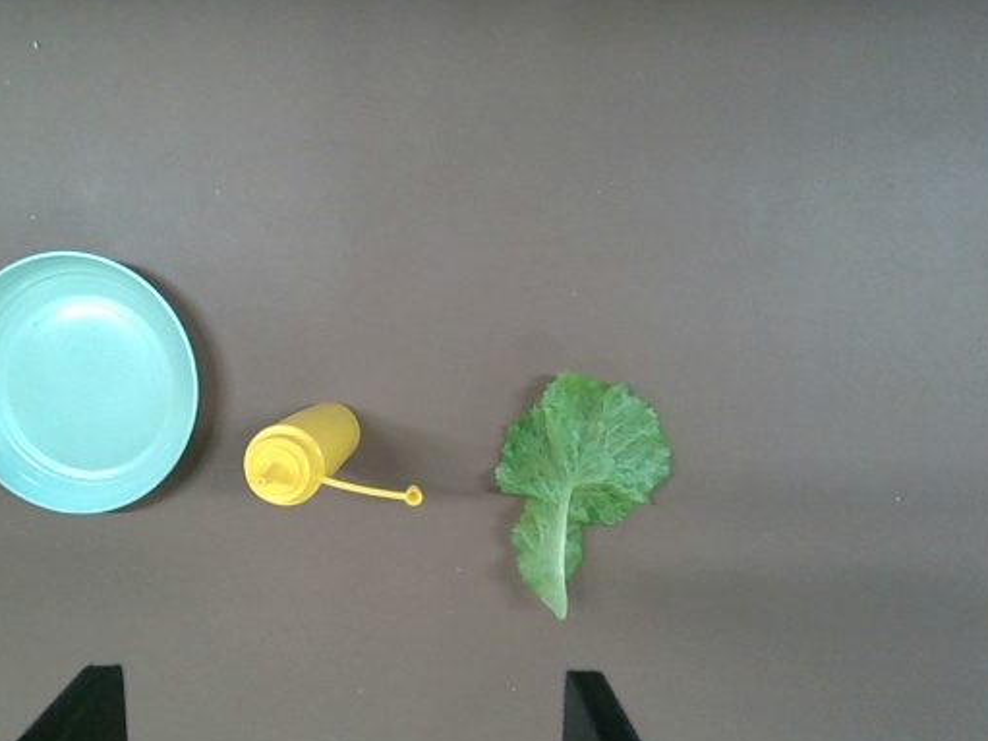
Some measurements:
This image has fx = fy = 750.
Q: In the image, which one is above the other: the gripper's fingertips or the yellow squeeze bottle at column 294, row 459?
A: The yellow squeeze bottle at column 294, row 459.
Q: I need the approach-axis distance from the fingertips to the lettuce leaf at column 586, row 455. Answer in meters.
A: Roughly 0.372 m.
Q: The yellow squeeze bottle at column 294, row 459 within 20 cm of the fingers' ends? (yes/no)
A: No.
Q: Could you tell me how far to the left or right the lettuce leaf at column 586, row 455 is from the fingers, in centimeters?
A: 14.7 cm to the right.
